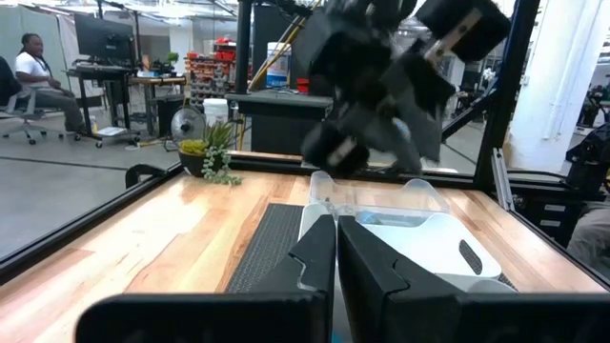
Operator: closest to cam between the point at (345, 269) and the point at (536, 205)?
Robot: The point at (345, 269)
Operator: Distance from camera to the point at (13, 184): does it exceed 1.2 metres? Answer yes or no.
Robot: Yes
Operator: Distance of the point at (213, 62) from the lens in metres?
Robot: Approximately 4.12 metres
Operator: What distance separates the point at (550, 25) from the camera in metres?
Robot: Approximately 2.50 metres
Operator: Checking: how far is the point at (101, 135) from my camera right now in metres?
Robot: Approximately 3.62 metres
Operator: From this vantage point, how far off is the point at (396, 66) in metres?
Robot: Approximately 0.24 metres
